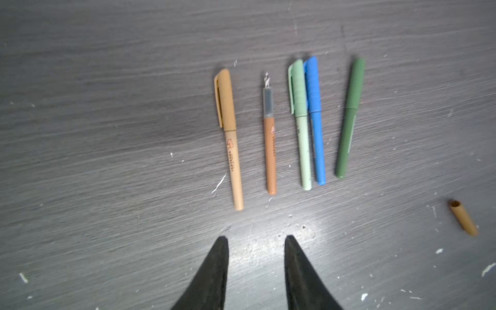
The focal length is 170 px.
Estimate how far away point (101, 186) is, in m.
0.17
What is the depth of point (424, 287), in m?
0.25
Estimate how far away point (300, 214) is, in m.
0.21
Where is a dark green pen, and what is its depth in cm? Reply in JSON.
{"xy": [359, 65], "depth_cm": 20.8}
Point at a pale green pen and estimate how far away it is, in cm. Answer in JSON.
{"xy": [295, 70], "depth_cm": 19.2}
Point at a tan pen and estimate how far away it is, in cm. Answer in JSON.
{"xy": [223, 86], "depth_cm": 17.6}
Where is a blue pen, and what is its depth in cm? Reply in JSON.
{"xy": [310, 67], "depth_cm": 19.5}
